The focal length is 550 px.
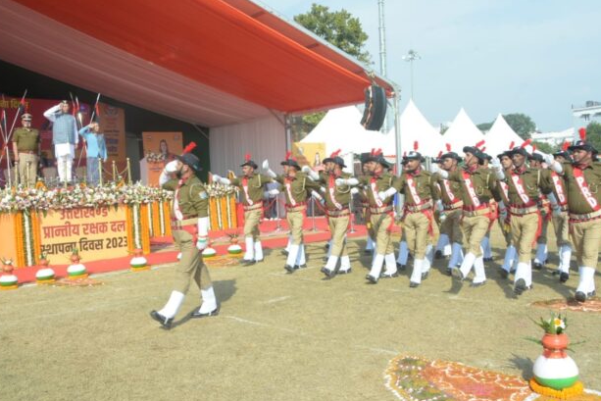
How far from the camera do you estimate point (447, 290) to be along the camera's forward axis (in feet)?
26.5

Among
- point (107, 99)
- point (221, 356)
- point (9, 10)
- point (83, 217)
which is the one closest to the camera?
point (221, 356)

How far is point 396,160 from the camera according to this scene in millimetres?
14768

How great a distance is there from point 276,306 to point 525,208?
12.4 ft

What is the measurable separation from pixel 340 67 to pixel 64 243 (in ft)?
25.3

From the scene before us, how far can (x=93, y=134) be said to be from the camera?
42.9 ft

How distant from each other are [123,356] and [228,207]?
39.1ft

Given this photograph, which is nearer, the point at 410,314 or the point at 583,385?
the point at 583,385

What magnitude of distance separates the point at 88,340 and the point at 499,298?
522 centimetres

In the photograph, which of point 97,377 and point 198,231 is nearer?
point 97,377

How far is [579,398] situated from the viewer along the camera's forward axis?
4.14 metres

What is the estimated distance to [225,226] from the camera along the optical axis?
17.2 meters

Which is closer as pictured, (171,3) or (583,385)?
(583,385)

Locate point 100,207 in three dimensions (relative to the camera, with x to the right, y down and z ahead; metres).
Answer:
(-4.26, 0.15, 11.62)

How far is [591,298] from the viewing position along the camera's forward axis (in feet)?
23.8

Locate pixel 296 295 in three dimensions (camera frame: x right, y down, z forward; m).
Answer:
(-0.06, 1.39, 8.00)

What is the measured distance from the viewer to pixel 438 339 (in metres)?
5.71

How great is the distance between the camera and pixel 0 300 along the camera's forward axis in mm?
8255

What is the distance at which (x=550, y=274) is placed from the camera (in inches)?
359

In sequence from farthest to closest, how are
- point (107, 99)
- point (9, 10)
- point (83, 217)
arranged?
point (107, 99)
point (9, 10)
point (83, 217)

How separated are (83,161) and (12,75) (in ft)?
13.6

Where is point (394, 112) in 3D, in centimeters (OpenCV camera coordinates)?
(247, -232, 1439)

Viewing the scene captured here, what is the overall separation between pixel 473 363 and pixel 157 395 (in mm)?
2783
